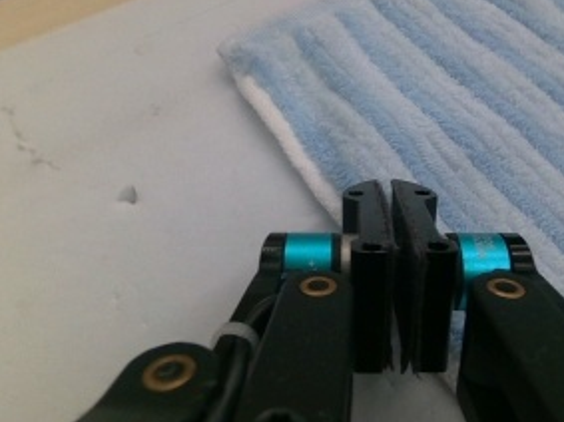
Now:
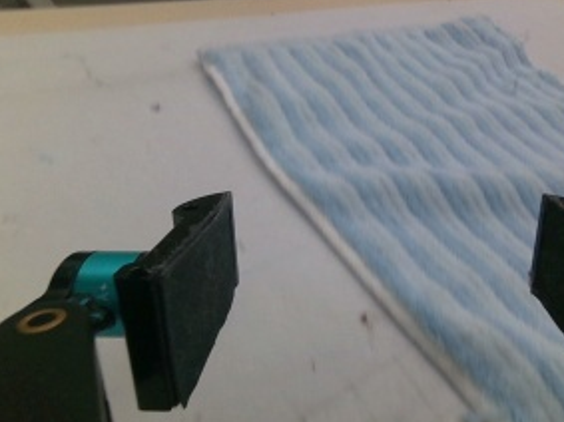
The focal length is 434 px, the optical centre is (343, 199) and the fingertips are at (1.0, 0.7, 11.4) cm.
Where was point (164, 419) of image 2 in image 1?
out of view
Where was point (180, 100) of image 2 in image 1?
[181, 173]
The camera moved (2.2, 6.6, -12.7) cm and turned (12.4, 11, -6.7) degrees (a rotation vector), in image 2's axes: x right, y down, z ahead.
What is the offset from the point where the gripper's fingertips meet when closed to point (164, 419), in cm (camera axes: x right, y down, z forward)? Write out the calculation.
Same point in image 1: out of view, so can't triangulate
Depth: about 12.7 cm
Right of the camera = (x - centre x) * depth / focal length = (164 - 343) * 12.7 / 434 = -5.2 cm
Down from the camera = (y - centre y) * depth / focal length = (419 - 199) * 12.7 / 434 = 6.4 cm
Offset = (right, down, depth) - fingertips = (-5.2, 6.4, 12.7) - (1.0, 0.7, 11.4) = (-6.2, 5.7, 1.3) cm
Between the fingers? no
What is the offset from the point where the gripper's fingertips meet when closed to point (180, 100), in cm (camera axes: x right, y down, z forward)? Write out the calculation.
Same point in image 1: (181, 173)
Lens distortion: small
Without the rotation = (181, 173) rotated by (-12.4, -11, 6.7) degrees = (75, 244)
Disparity in y = 244 - 100 = 144 px
Pixels from centre = 244 - 199 = 45 px
Depth = (focal length * move down - pixels from centre * move ahead) / disparity = (434 * 6.6 - 45 * (-12.7)) / 144 = (2864.4 - (-571.5)) / 144 = 3435.9 / 144 = 23.9 cm
Right of the camera = (x - centre x) * depth / focal length = (180 - 343) * 23.9 / 434 = -9.0 cm
Down from the camera = (y - centre y) * depth / focal length = (100 - 199) * 23.9 / 434 = -5.5 cm
Offset = (right, down, depth) - fingertips = (-9.0, -5.5, 23.9) - (1.0, 0.7, 11.4) = (-10.0, -6.2, 12.5) cm
Between the fingers? no
